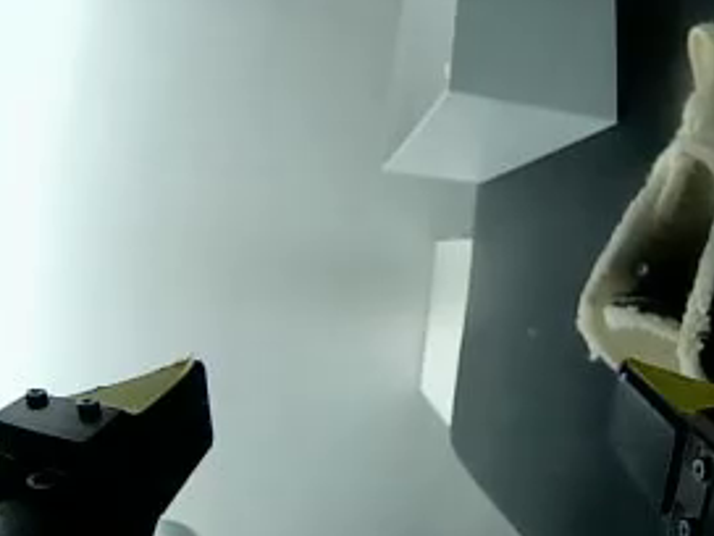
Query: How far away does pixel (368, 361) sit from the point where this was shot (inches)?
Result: Pixel (368, 361) is at a depth of 64.9 inches.
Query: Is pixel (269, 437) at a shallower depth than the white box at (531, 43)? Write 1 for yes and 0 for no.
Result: 0
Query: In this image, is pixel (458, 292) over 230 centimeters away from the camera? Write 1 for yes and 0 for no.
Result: 0
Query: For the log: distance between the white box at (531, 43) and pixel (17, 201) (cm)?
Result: The distance separating the white box at (531, 43) and pixel (17, 201) is roughly 172.7 centimeters.
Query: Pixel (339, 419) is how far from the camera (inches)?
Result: Pixel (339, 419) sits 65.2 inches from the camera.
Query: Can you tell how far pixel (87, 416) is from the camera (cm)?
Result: The depth of pixel (87, 416) is 8.0 centimeters.
